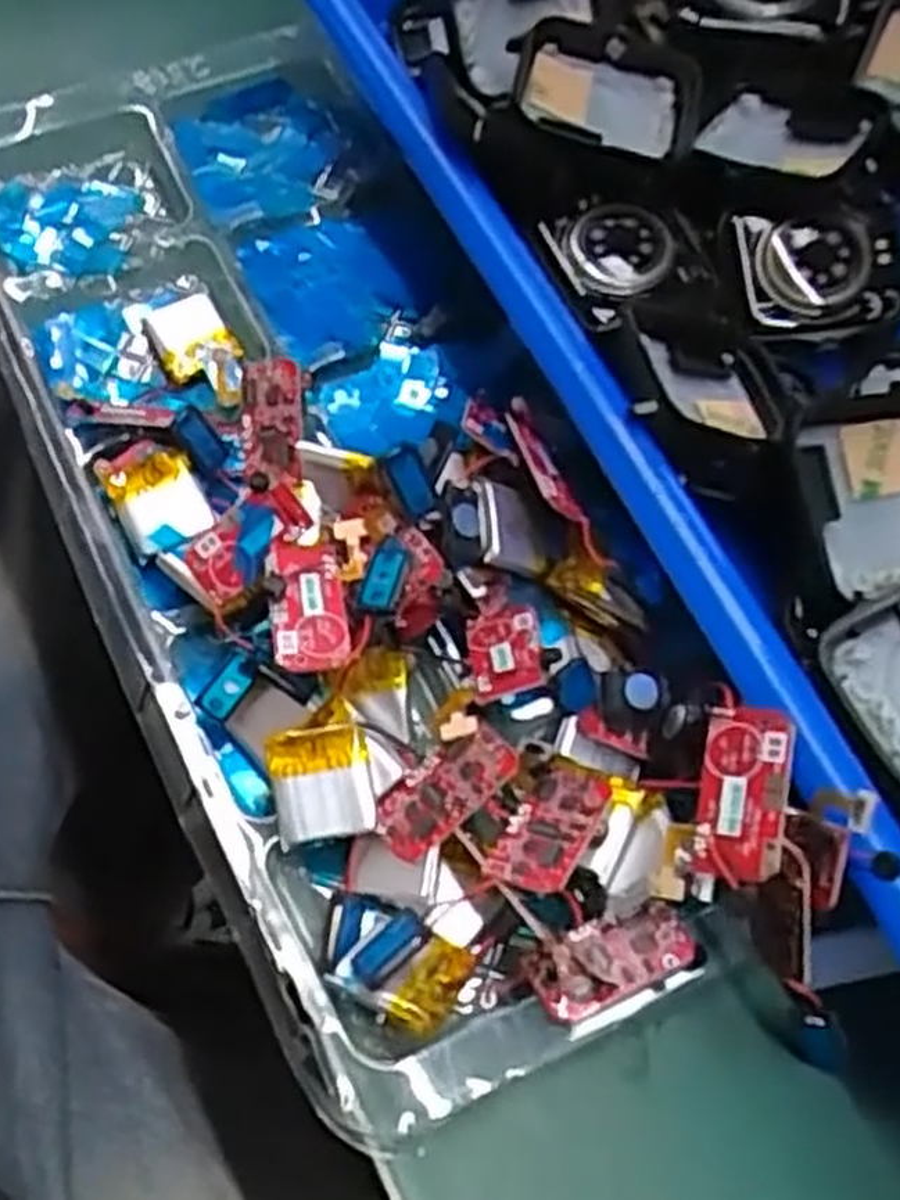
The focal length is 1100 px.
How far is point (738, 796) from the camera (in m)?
0.180
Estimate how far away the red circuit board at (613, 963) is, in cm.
19.3
